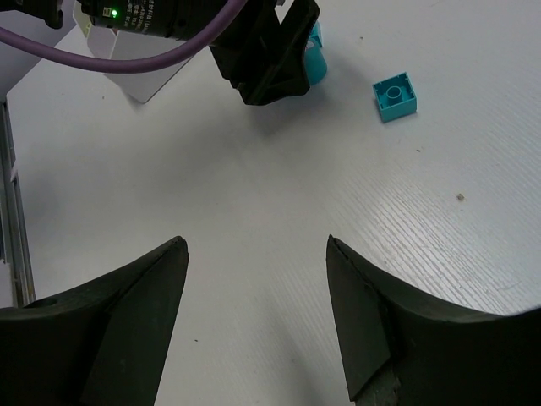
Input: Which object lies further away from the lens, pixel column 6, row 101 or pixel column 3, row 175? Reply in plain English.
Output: Pixel column 6, row 101, it's more distant.
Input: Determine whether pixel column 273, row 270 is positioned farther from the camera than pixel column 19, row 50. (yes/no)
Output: no
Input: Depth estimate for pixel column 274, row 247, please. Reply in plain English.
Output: It's about 32.7 centimeters away.
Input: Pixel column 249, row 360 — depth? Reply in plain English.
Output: Close to 30.2 centimeters.
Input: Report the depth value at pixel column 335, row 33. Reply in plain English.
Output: Maybe 38.0 centimeters.
